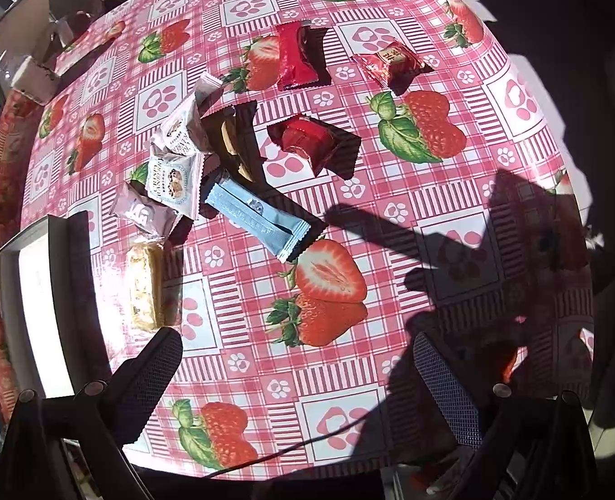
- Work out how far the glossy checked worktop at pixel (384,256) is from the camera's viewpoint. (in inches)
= 9.0
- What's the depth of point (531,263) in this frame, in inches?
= 8.1
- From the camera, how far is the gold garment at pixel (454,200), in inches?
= gold garment not found
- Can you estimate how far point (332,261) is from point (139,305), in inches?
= 7.3
